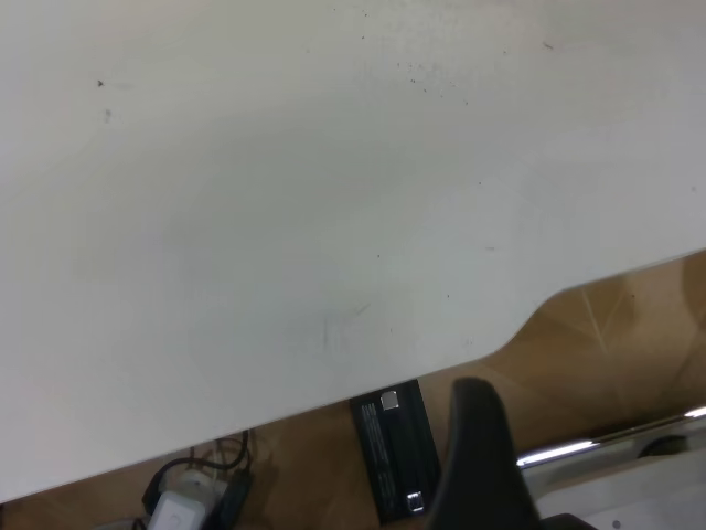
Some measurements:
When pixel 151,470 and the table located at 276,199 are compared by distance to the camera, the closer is the table located at 276,199.
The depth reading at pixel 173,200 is 42.0 cm.
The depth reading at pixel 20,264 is 41.7 cm.
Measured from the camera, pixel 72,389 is 40.6 cm away.
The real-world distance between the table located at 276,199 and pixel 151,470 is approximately 103.9 cm.
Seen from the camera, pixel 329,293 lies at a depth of 40.8 cm.
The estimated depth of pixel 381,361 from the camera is 40.1 cm.
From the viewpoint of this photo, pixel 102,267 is 41.6 cm away.
